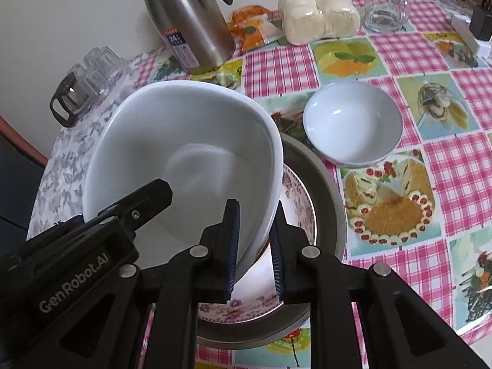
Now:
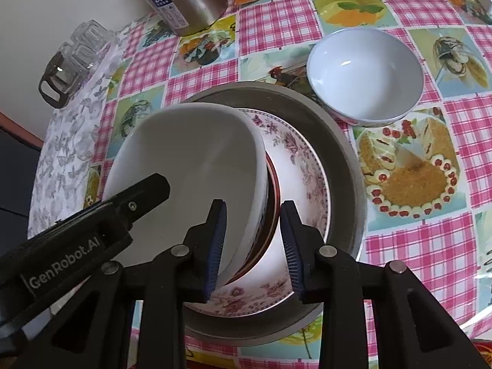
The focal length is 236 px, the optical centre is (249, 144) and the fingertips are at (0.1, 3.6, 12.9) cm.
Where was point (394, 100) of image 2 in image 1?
[378, 144]
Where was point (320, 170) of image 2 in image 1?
[309, 203]
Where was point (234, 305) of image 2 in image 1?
[233, 314]
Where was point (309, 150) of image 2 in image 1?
[301, 186]
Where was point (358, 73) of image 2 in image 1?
[347, 121]
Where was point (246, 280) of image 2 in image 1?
[243, 293]
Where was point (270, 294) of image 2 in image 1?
[265, 304]
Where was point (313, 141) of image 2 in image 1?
[304, 179]
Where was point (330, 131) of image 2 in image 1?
[318, 171]
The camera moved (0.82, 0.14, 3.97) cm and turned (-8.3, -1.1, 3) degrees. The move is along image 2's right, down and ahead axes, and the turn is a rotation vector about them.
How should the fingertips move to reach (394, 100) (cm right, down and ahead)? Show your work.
Match in image 1: (378, 144)
Lens distortion: too large to triangulate
Depth ≈ 19.8 cm
Right of the camera ≈ 14.4 cm
Down from the camera ≈ -4.4 cm
Offset = (right, down, depth) − fingertips = (14.4, -4.4, 19.8) − (0.1, 3.6, 12.9) = (14.3, -8.0, 6.9) cm
Between the fingers? no
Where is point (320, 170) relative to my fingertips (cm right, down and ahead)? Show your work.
Match in image 1: (309, 203)
Lens distortion: small
Without the rotation = (309, 203) rotated by (8.3, 1.1, -3) degrees = (314, 165)
Shift in x = 314 − 320 = -6 px, too small to triangulate
Depth ≈ 16.1 cm
Right of the camera ≈ 5.1 cm
Down from the camera ≈ 1.8 cm
Offset = (right, down, depth) − fingertips = (5.1, 1.8, 16.1) − (0.1, 3.6, 12.9) = (5.0, -1.8, 3.2) cm
Between the fingers? no
